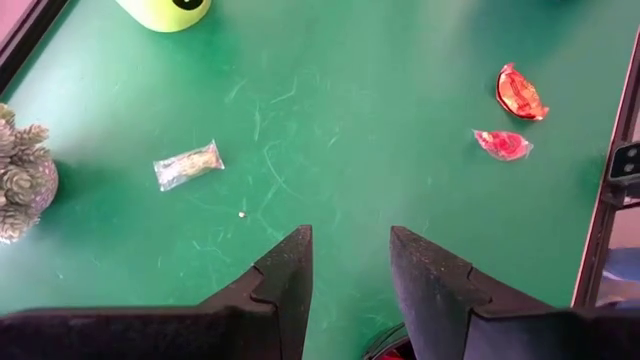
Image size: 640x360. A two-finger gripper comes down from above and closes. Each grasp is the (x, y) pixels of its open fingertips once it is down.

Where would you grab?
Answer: [[470, 153], [523, 133]]

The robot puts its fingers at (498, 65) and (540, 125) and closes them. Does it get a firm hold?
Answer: Yes

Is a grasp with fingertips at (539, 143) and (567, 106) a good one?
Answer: No

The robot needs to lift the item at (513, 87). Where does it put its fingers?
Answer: [[491, 107], [536, 86]]

